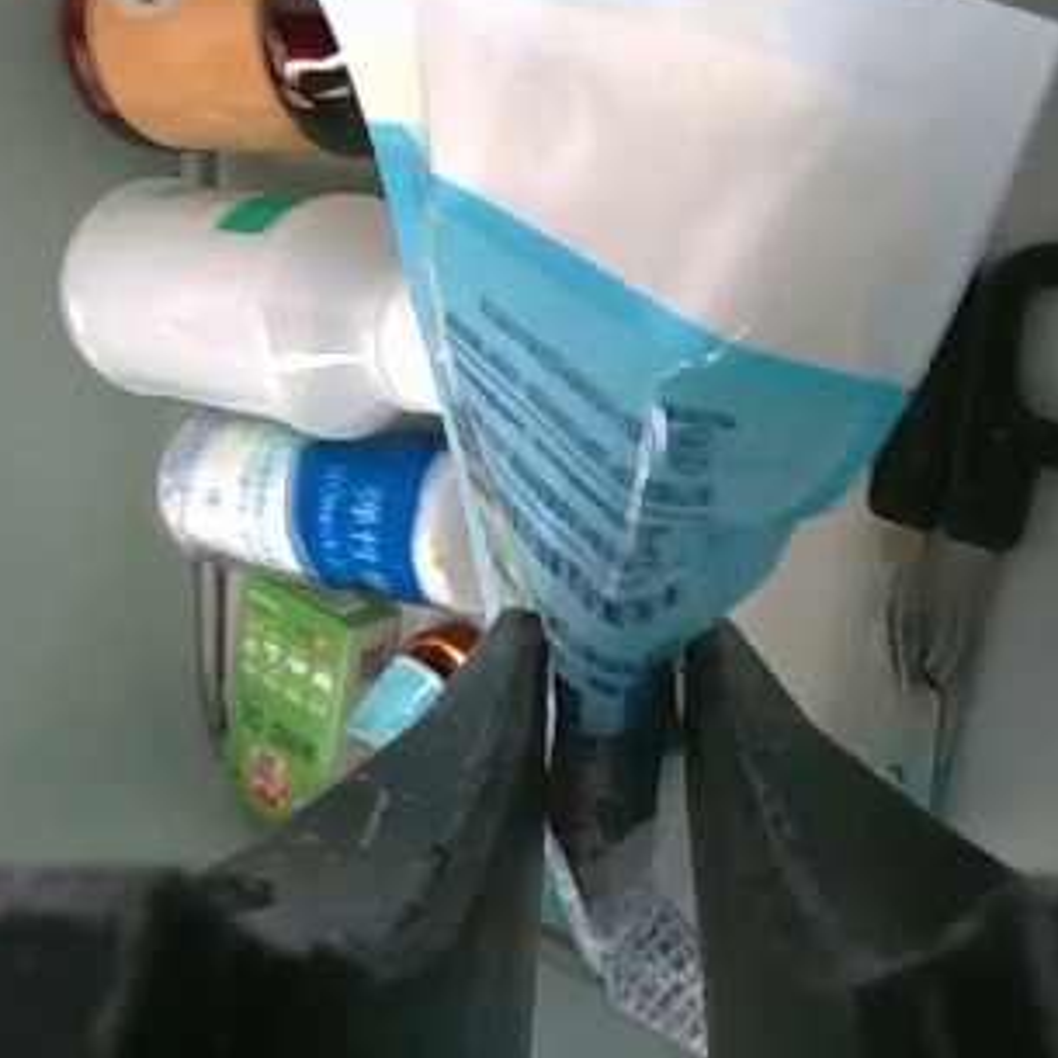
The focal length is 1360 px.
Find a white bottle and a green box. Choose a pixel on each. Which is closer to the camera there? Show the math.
White bottle: at (244, 303), depth ≈ 24.5 cm
Green box: at (320, 643), depth ≈ 29.1 cm
Compare the depths: 24.5 < 29.1
Closer: white bottle
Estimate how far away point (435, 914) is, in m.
0.069
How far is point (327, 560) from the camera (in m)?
0.263
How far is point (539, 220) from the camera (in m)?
0.116
